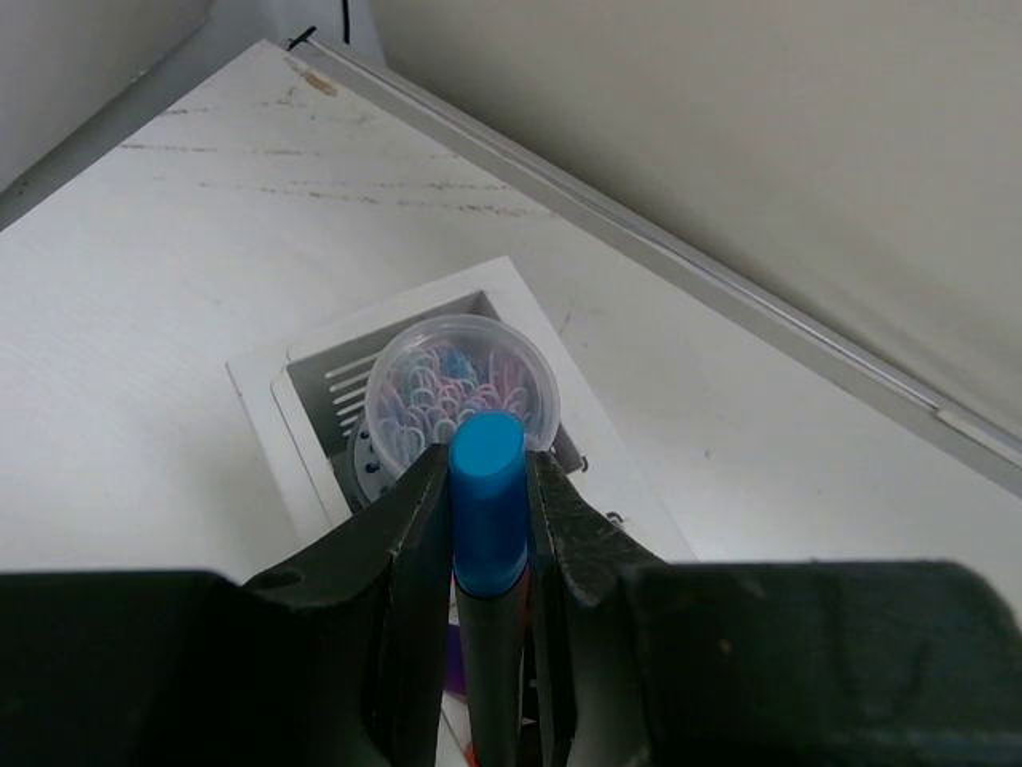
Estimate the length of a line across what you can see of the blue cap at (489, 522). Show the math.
True span ≈ 4.0 cm
Edge pixels: (485, 413), (493, 594)
Span in the image = √((493 - 485)² + (594 - 413)²) = 181 px
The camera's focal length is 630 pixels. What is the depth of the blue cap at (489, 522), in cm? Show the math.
Depth = focal length · true span / span in the image = 630 · 4.0 / 181 = 13.9 cm
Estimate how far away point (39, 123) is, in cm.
40.5
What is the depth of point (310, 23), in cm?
51.4
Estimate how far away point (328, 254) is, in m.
0.376
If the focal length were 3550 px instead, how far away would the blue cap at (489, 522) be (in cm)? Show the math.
Depth = focal length · true span / span in the image = 3550 · 4.0 / 181 = 78.5 cm
